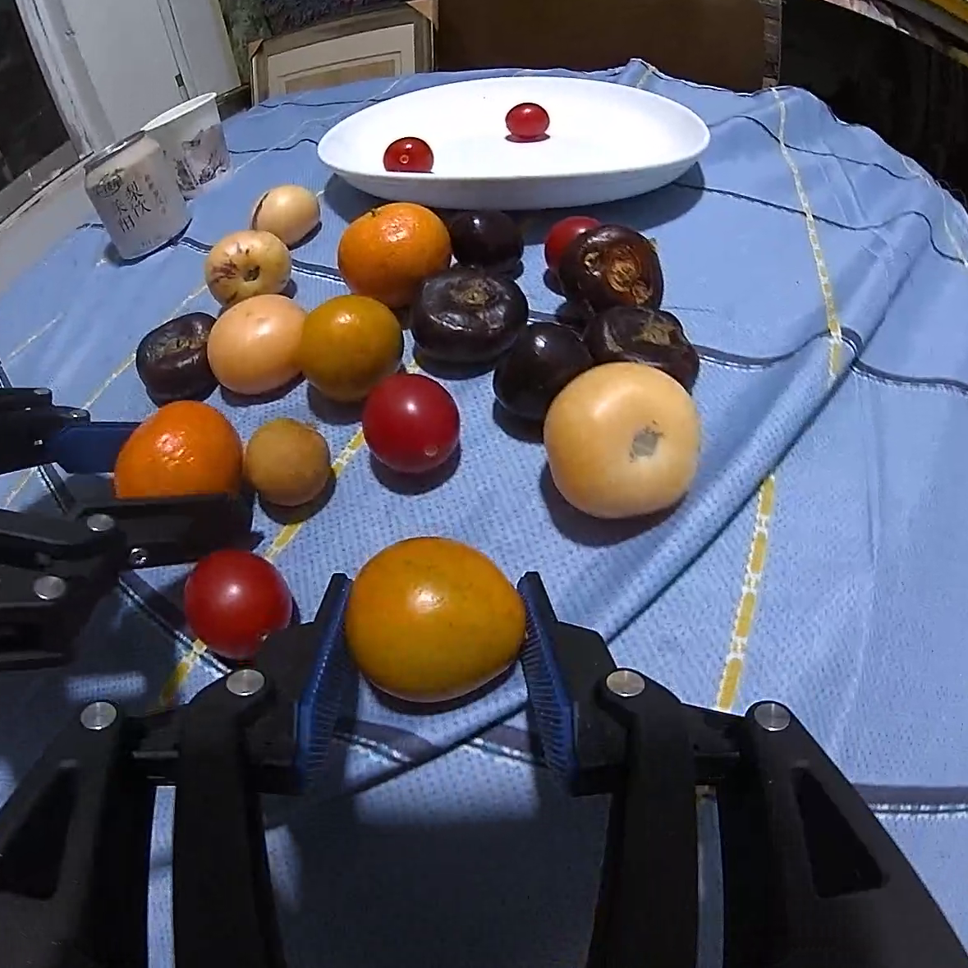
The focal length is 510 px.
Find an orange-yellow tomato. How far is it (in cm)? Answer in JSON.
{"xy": [432, 621], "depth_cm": 9.5}
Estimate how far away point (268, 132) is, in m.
0.458
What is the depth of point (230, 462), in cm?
14.2
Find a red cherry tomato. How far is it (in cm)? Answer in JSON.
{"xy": [409, 417], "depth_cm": 14.2}
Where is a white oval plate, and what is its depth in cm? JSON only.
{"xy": [614, 143], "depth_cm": 28.8}
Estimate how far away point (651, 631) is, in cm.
11.6
